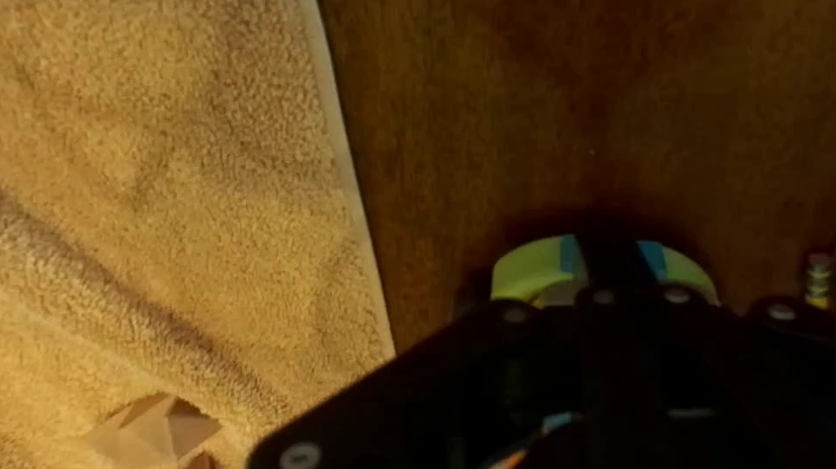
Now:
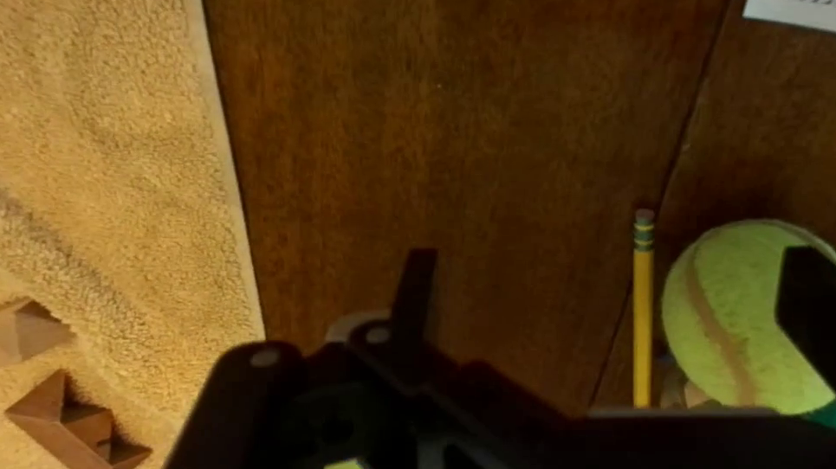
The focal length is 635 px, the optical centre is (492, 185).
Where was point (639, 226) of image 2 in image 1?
[815, 273]
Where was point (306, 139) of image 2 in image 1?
[448, 218]
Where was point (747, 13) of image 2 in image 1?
out of view
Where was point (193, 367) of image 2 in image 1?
hidden
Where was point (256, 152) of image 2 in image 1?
[396, 235]
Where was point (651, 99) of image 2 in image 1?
[828, 143]
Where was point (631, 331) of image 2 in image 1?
hidden
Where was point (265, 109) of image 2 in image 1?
[404, 192]
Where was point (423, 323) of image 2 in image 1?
on the gripper
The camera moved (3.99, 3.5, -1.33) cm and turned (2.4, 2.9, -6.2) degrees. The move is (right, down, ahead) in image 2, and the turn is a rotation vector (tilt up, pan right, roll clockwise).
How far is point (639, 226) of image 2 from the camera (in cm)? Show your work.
Same point in image 1: (815, 273)
Lens distortion: small
With the camera's turn undone = (815, 273) rotated by (-2.4, -2.9, 6.2) degrees = (765, 330)
Parallax in x = 765 − 639 = 126 px
Pixels from centre = 765 − 492 = 273 px
Depth = (focal length × move right − pixels from centre × move ahead) ÷ parallax = (635 × 3.99 − 273 × (-1.33)) ÷ 126 = (2533.65 − (-363.09)) ÷ 126 = 2896.74 ÷ 126 = 23.0 cm
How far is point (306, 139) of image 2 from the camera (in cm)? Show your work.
Same point in image 1: (448, 218)
Lens distortion: small
With the camera's turn undone = (448, 218) rotated by (-2.4, -2.9, 6.2) degrees = (411, 238)
Parallax in x = 411 − 306 = 105 px
Pixels from centre = 411 − 492 = -81 px
Depth = (focal length × move right − pixels from centre × move ahead) ÷ parallax = (635 × 3.99 − (-81) × (-1.33)) ÷ 105 = (2533.65 − 107.73) ÷ 105 = 2425.92 ÷ 105 = 23.1 cm
